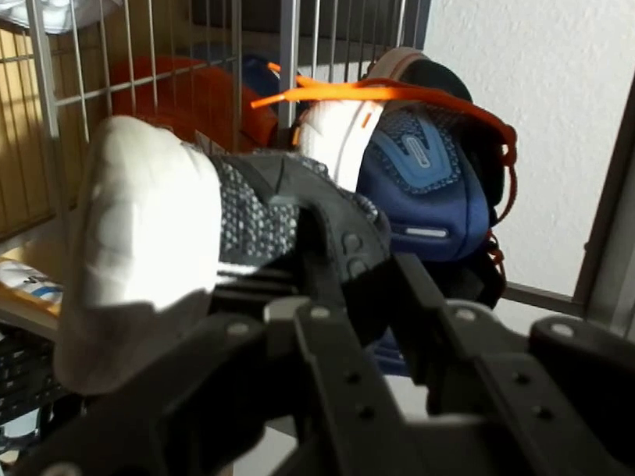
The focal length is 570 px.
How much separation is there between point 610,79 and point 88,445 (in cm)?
91.9

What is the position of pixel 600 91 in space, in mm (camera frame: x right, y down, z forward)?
(398, -209, 861)

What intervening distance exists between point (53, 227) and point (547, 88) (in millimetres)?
731

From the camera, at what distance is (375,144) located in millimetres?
327

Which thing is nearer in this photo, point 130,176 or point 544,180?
point 130,176

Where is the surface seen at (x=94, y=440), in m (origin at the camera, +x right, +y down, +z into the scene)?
(-0.035, 0.031, 0.086)

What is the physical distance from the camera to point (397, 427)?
8.8 centimetres

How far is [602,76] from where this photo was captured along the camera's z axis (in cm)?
85.2

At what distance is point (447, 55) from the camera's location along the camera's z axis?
3.016ft

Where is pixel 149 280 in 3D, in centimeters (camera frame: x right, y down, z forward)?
(-4.5, 1.1, 15.0)

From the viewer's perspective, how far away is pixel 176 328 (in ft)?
0.519

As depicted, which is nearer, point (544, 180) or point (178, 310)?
point (178, 310)

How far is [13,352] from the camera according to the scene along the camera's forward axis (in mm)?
670

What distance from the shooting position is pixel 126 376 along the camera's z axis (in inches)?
6.14

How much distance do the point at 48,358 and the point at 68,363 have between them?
0.656 metres

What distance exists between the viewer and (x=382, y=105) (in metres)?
0.361

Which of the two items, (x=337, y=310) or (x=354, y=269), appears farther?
(x=354, y=269)

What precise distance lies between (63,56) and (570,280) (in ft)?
2.730

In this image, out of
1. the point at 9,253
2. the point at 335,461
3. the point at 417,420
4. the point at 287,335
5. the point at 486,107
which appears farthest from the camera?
the point at 486,107

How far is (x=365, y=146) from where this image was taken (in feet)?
1.074

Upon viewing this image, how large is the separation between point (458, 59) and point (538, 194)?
248mm

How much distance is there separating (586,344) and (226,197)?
96 mm

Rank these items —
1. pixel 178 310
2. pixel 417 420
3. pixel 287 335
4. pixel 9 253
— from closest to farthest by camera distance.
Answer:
pixel 417 420, pixel 287 335, pixel 178 310, pixel 9 253
